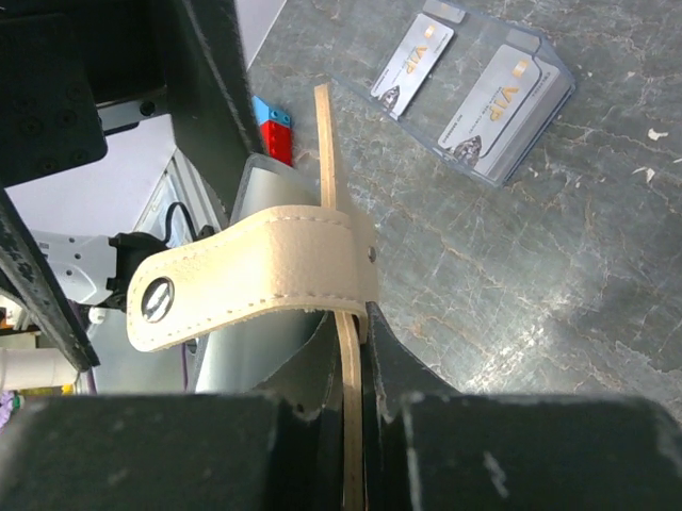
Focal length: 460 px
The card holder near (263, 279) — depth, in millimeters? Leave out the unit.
83
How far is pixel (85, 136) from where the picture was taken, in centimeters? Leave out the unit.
16.0
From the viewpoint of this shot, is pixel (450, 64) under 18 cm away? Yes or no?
no
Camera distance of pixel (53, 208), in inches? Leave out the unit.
30.6
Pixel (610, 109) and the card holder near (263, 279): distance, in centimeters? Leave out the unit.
30.2
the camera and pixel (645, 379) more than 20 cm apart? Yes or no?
yes
